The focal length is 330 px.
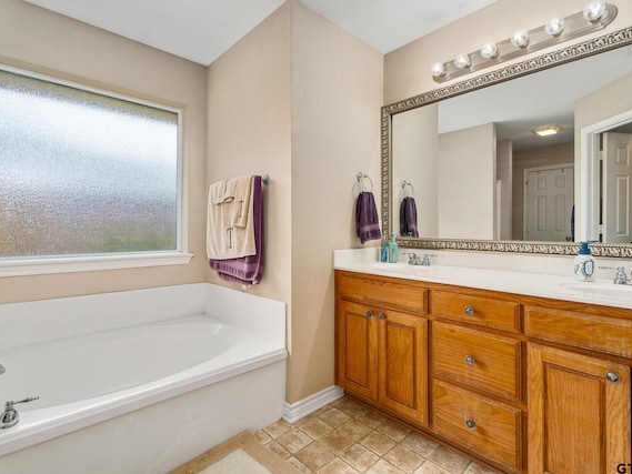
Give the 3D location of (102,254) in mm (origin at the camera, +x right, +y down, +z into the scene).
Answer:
(-1481, 123, 2300)

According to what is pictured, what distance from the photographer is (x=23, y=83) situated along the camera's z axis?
2039 millimetres

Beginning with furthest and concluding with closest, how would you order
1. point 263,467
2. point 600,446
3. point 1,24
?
1. point 1,24
2. point 263,467
3. point 600,446

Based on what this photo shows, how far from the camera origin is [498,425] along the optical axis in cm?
144

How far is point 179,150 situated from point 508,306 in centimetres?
252

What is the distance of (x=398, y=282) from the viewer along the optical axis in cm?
180

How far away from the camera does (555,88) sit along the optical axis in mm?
1718

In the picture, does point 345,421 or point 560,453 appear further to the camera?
point 345,421

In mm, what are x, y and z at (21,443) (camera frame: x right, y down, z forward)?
(-1019, 715, 1148)

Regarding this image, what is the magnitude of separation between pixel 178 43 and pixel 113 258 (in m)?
1.59

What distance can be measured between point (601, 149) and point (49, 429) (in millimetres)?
2628

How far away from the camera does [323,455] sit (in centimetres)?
164

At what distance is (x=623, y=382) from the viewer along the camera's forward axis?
1127 millimetres

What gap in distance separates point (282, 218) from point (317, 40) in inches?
43.9

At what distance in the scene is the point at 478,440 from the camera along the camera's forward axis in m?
1.51

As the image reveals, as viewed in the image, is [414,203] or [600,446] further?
[414,203]

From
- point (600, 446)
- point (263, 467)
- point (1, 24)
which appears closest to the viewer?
point (600, 446)

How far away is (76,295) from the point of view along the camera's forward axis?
214 centimetres

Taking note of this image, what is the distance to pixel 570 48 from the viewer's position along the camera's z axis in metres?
1.64

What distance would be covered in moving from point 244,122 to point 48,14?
4.26 ft

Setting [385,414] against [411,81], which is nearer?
[385,414]

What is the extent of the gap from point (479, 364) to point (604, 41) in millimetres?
1610

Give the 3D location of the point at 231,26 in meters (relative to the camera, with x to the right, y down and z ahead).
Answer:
(-0.55, -1.38, 2.16)
